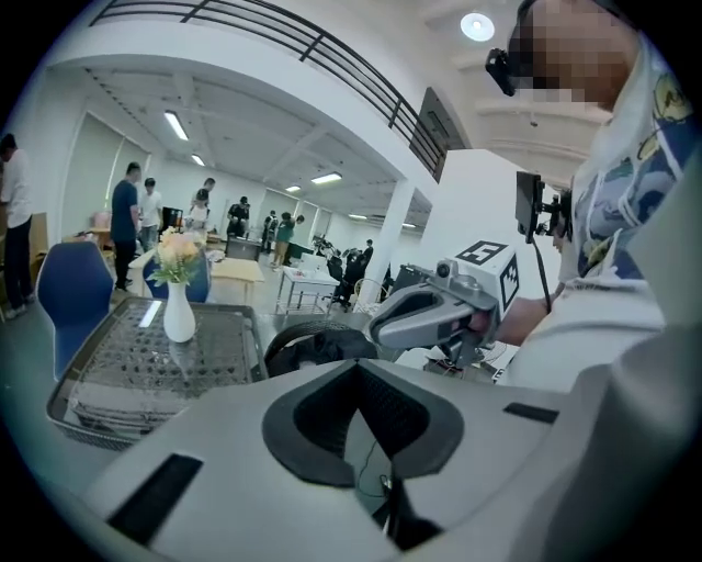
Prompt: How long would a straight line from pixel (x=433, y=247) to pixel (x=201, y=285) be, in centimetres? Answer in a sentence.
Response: Measured in 3D, the distance from pixel (x=433, y=247) to pixel (x=201, y=285) is 327.0 cm.

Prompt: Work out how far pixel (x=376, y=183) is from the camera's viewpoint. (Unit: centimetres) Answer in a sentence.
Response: Pixel (x=376, y=183) is at a depth of 347.1 cm.

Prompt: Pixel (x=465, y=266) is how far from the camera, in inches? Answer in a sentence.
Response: Pixel (x=465, y=266) is at a depth of 7.7 in.

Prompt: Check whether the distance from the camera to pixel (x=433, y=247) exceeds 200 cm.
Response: Yes.

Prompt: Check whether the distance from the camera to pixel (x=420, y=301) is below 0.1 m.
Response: No.

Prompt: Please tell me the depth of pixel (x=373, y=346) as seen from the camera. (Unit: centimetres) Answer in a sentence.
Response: The range from the camera to pixel (x=373, y=346) is 75.7 cm.

